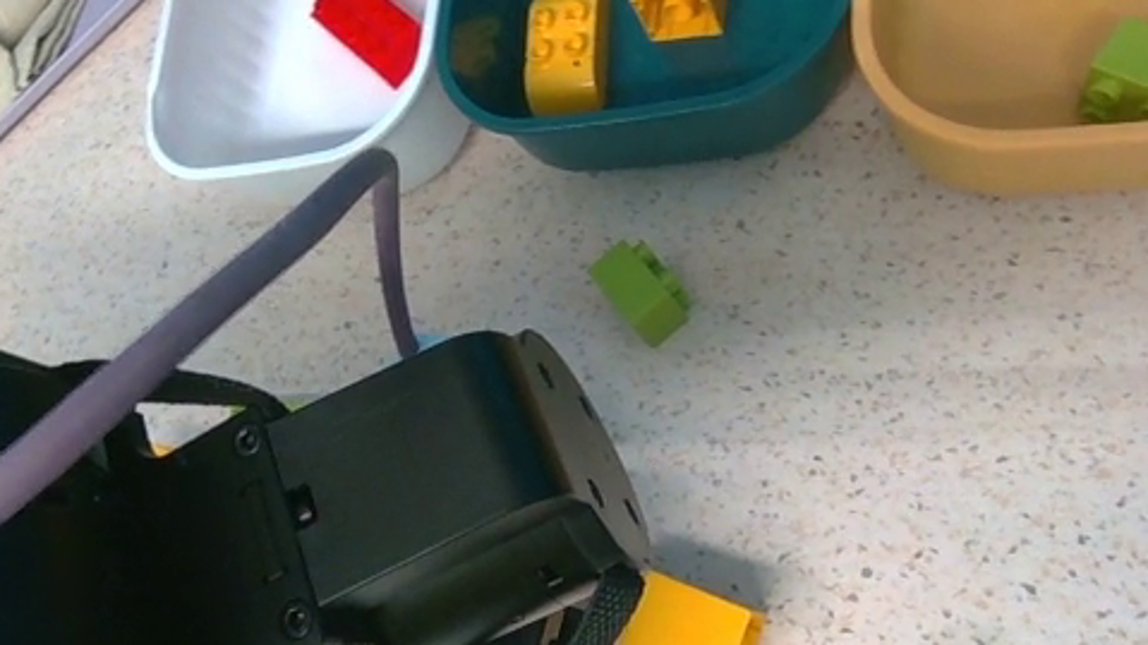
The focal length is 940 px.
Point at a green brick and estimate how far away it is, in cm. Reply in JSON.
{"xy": [638, 291], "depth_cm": 35.8}
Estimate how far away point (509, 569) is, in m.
0.181
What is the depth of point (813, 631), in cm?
33.3
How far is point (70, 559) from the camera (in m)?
0.150
